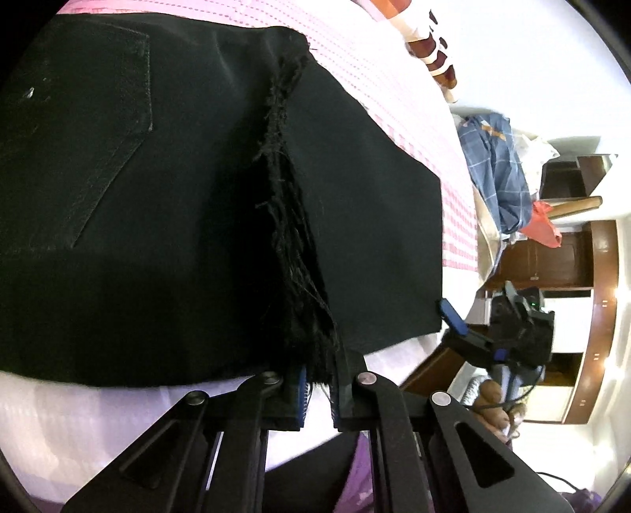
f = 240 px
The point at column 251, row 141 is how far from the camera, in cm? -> ~11 cm.
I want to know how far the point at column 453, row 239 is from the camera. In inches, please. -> ~15 in.
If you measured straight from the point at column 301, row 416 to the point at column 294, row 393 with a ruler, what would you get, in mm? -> ~10 mm.
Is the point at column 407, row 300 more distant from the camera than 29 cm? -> Nope.
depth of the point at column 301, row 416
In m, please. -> ~0.06 m.
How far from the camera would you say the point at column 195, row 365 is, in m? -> ~0.09 m.
